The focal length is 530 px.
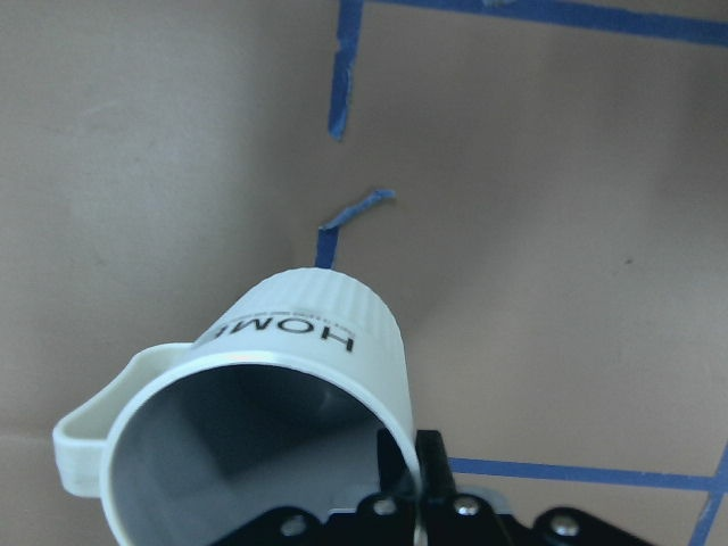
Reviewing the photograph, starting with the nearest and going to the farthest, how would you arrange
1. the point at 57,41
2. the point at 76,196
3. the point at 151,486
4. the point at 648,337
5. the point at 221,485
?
the point at 151,486 → the point at 221,485 → the point at 57,41 → the point at 76,196 → the point at 648,337

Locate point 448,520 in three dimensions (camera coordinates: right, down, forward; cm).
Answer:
(1.7, 5.1, 10.9)

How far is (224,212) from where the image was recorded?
0.828 feet

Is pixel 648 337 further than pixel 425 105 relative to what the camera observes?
Yes

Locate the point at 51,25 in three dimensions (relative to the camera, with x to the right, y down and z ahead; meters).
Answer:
(-0.136, -0.108, 0.226)

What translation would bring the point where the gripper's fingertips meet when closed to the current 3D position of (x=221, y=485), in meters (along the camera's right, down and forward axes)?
(-0.061, 0.013, 0.017)

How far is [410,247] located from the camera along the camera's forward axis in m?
0.259

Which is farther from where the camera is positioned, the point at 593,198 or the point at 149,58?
the point at 593,198

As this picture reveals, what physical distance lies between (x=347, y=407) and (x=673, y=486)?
21.5 centimetres

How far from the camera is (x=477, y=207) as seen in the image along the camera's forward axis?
0.254 meters

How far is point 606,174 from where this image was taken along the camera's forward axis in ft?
0.820

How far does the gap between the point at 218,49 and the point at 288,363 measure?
163 millimetres

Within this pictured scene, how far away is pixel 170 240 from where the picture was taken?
25.7cm

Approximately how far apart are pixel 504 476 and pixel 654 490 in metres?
0.090

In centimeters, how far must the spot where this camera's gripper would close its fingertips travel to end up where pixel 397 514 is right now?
5.0

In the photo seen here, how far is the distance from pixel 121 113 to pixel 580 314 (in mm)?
242

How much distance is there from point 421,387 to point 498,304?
6.1 centimetres

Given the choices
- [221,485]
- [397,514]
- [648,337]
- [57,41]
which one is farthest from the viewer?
[648,337]

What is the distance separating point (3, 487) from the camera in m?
0.301

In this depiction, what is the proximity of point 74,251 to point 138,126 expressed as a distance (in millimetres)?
71

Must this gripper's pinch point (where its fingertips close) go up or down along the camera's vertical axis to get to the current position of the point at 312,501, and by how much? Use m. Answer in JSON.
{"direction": "down", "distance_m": 0.023}

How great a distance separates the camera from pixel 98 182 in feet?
0.811

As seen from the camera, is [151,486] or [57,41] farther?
[57,41]

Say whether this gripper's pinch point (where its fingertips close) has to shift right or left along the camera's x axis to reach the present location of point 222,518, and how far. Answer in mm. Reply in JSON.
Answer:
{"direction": "left", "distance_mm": 59}

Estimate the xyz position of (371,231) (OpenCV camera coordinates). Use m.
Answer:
(0.002, -0.021, 0.257)

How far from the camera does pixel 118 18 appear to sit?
0.741 feet

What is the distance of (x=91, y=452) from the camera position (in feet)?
0.488
